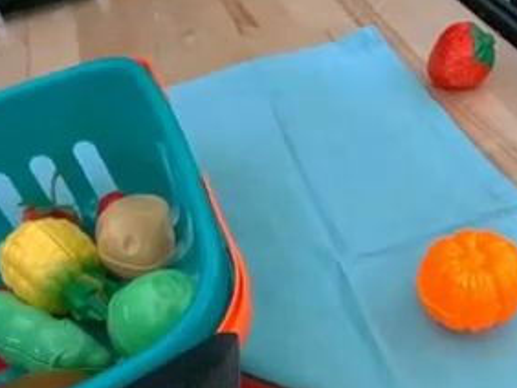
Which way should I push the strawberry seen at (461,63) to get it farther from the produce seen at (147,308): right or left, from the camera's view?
right

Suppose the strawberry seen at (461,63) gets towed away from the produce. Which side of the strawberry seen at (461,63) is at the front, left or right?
right

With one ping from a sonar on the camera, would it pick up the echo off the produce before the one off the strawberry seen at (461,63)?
yes

